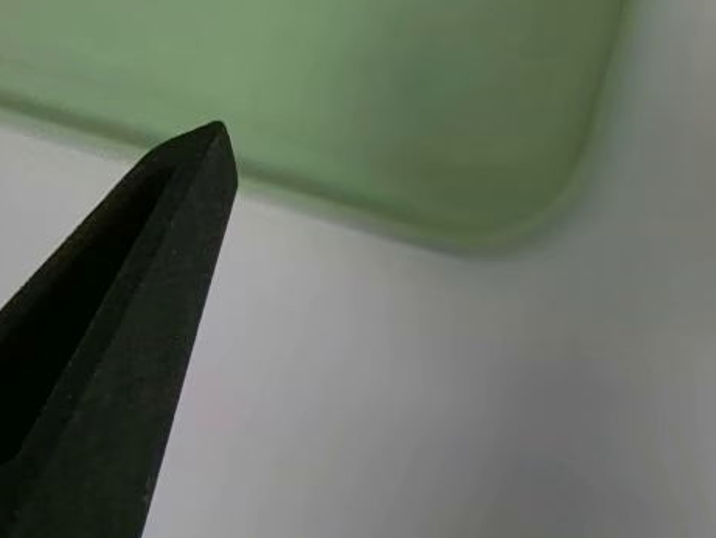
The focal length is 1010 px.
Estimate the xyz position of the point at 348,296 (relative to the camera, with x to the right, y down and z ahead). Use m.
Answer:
(-0.001, 0.007, 0.273)

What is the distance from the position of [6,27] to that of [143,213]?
0.767 feet

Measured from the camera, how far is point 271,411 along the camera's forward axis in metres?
0.280

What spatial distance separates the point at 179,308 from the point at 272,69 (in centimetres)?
18.3

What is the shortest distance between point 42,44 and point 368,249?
0.119m

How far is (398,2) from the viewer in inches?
10.58

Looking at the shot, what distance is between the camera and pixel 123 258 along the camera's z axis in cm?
10.1

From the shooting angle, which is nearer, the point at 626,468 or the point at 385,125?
the point at 626,468

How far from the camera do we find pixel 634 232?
245mm

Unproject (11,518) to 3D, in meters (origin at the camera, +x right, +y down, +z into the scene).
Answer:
(-0.023, 0.017, 0.074)

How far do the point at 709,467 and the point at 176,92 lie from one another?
176 millimetres

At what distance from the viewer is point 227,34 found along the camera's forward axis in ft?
0.944

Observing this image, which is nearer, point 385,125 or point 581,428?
point 581,428

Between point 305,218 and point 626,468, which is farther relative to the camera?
point 305,218

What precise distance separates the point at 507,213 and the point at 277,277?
0.217 ft

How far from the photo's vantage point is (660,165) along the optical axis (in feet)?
0.796

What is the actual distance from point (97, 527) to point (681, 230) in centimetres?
18.5

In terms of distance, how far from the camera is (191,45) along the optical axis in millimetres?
292

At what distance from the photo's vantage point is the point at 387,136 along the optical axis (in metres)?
0.269

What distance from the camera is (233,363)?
0.285 metres

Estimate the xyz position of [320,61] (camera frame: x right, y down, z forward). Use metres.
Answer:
(-0.009, -0.057, 0.277)
